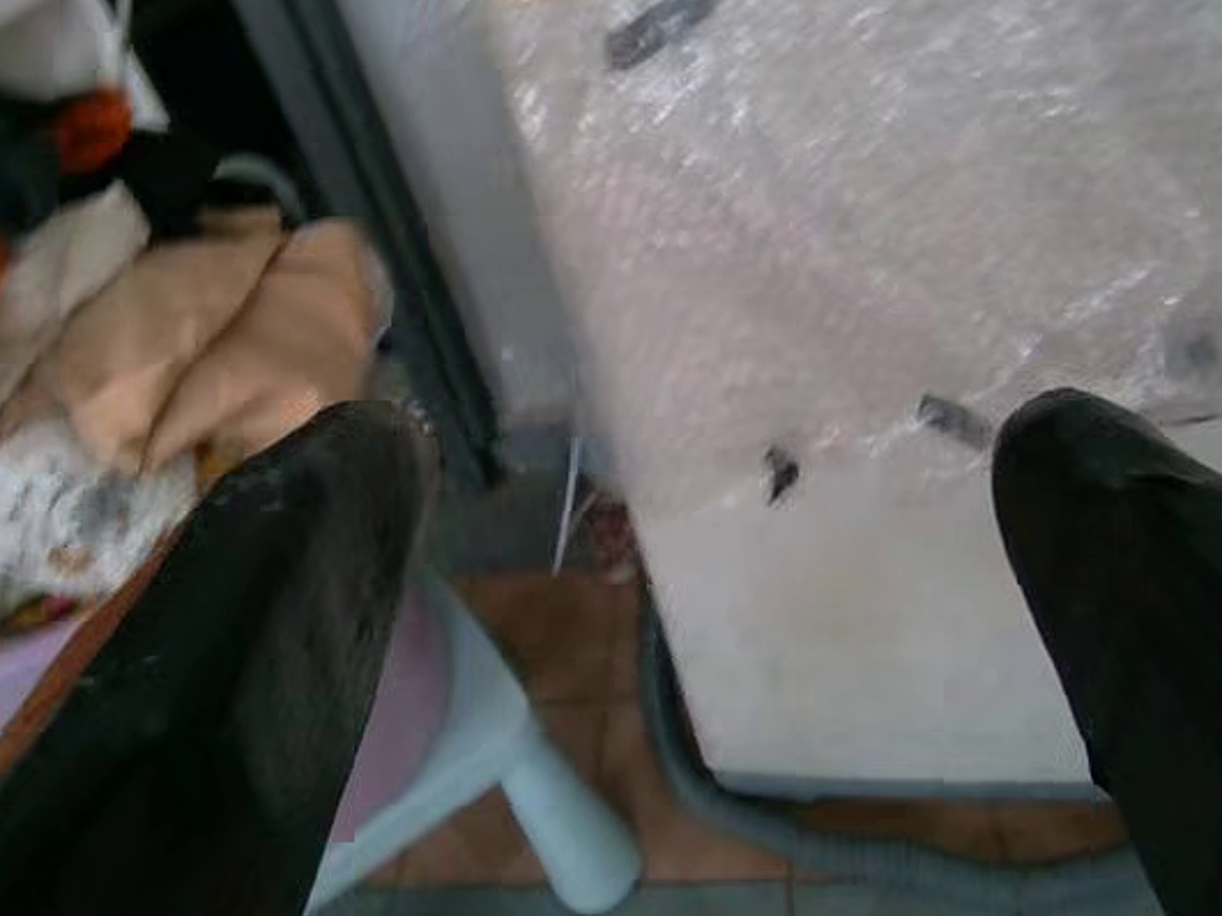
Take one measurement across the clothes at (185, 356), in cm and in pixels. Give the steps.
Real size: about 18.4 cm
Opposite edges: (67, 419), (377, 257)
Size in the image = sqrt((377 - 67)^2 + (419 - 257)^2) = 350 px
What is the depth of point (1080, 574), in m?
0.08
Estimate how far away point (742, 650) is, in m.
0.65
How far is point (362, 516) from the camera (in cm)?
8.3
